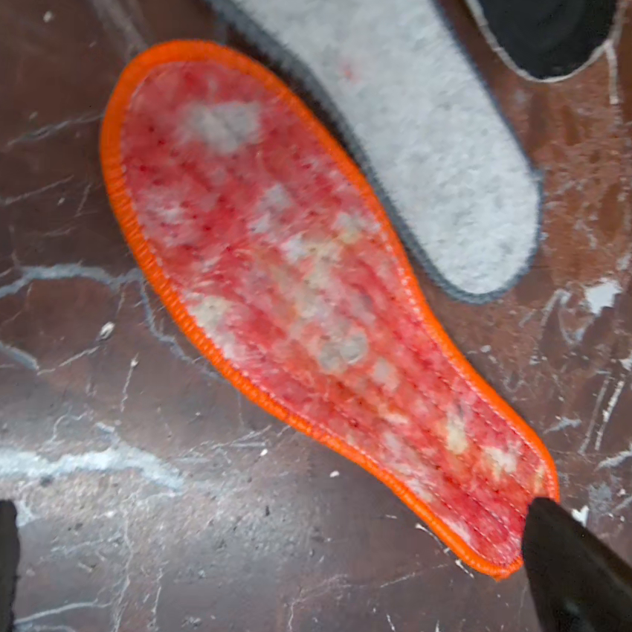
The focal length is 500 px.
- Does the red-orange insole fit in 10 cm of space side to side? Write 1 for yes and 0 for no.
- 1
